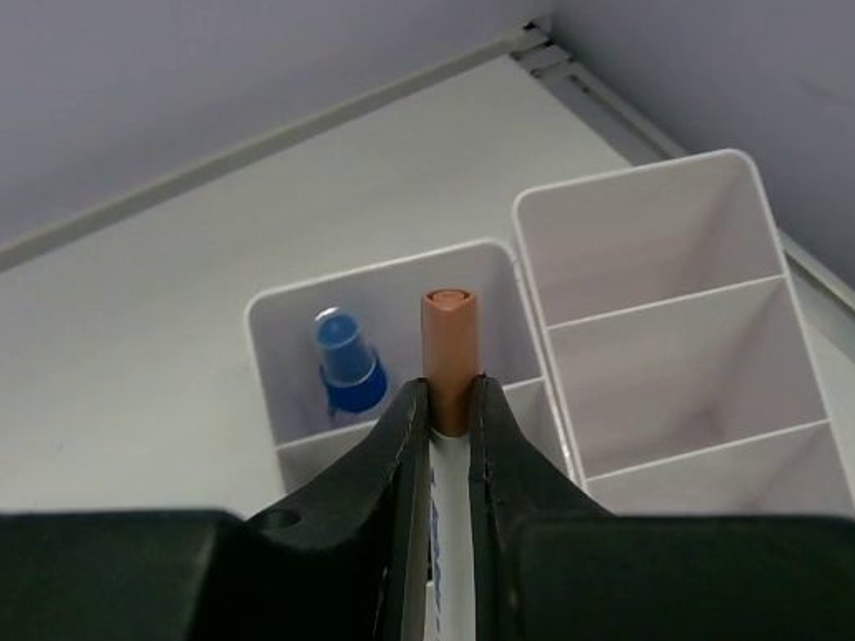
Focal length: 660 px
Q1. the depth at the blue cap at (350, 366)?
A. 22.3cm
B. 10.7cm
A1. A

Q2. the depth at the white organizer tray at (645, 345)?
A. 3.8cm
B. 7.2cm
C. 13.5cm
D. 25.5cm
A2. D

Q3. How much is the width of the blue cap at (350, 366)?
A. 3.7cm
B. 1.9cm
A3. B

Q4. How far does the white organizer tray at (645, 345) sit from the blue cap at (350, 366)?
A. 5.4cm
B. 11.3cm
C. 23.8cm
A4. B

